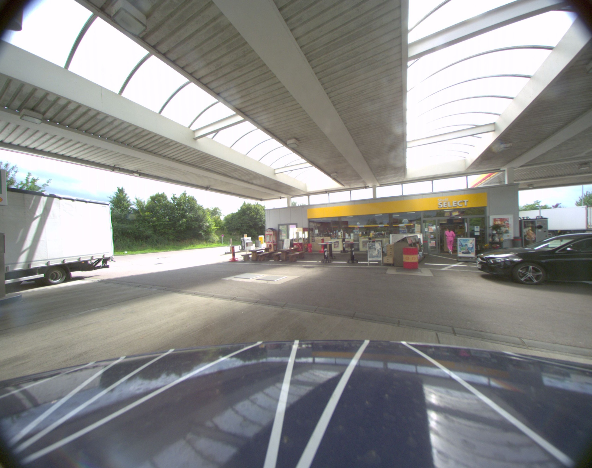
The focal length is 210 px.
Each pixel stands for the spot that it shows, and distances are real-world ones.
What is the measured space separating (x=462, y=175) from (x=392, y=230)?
31.5 feet

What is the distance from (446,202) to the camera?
12.9 metres

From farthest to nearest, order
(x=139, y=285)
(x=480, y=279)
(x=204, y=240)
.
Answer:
(x=204, y=240), (x=139, y=285), (x=480, y=279)

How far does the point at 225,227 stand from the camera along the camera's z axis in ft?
132

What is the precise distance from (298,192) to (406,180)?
25.2 feet

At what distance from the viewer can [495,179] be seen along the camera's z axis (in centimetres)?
1424

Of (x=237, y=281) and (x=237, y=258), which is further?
(x=237, y=258)

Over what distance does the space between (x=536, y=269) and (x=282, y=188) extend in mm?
12874

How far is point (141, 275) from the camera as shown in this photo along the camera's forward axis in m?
10.7

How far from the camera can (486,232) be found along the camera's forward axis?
12.1 meters

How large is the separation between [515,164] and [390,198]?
6084 mm

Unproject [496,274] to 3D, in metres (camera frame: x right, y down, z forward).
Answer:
(6.08, 1.15, 6.34)

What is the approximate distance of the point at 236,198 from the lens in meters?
17.4

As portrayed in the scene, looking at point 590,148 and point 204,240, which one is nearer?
point 590,148

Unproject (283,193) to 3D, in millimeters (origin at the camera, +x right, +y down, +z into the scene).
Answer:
(-1082, -3427, 16718)

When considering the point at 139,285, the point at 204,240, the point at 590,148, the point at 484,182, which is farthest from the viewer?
the point at 204,240

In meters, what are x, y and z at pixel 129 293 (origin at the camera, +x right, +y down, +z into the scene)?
(-5.66, 1.91, 7.00)

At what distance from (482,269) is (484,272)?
0.10 metres

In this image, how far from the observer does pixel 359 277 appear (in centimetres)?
809

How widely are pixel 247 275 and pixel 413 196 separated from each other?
11.7 m

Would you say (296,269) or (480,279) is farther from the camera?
(296,269)

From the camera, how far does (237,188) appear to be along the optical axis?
1429 cm

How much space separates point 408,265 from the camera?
870 cm
